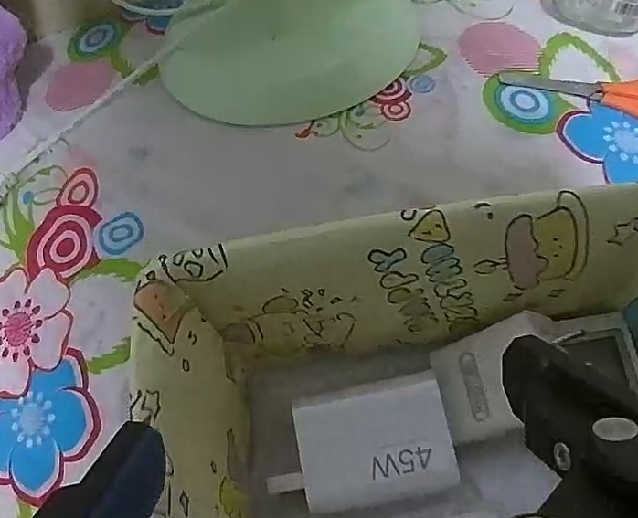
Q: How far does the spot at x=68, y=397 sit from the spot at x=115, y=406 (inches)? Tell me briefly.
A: The distance from the spot at x=115, y=406 to the spot at x=68, y=397 is 1.1 inches.
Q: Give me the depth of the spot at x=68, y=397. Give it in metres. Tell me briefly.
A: The spot at x=68, y=397 lies at roughly 0.253 metres from the camera.
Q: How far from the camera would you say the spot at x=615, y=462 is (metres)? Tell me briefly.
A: The z-distance from the camera to the spot at x=615, y=462 is 0.063 metres.
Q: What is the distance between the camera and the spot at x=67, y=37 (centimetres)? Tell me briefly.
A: The distance between the lens and the spot at x=67, y=37 is 40.1 centimetres.
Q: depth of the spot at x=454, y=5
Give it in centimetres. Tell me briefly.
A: Relative to the camera, the spot at x=454, y=5 sits at a depth of 36.8 centimetres.
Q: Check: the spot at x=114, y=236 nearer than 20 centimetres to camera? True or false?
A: false
